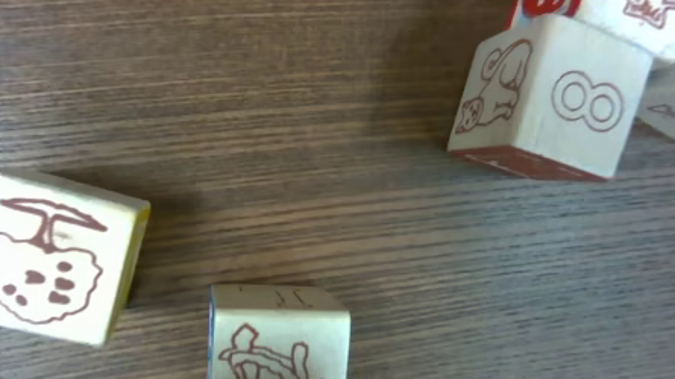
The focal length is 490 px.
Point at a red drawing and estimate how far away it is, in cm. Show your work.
Position in the image: (41, 276)
Opposite edges: (36, 323), (45, 201)
Apparent size = √((45 − 36)² + (323 − 201)²) = 122 px
Actual size ≈ 2.5 cm
Depth = focal length × actual size ÷ apparent size = 490 × 2.5 ÷ 122 = 10.0 cm
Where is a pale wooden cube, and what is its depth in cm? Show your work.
Position in the image: (278, 325)
Opposite edges: (210, 362), (346, 362)
Apparent size = 346 − 210 = 136 px
Actual size ≈ 3.1 cm
Depth = focal length × actual size ÷ apparent size = 490 × 3.1 ÷ 136 = 11.2 cm
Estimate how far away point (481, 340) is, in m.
0.152
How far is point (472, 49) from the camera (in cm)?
13.8
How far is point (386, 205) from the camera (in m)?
0.140
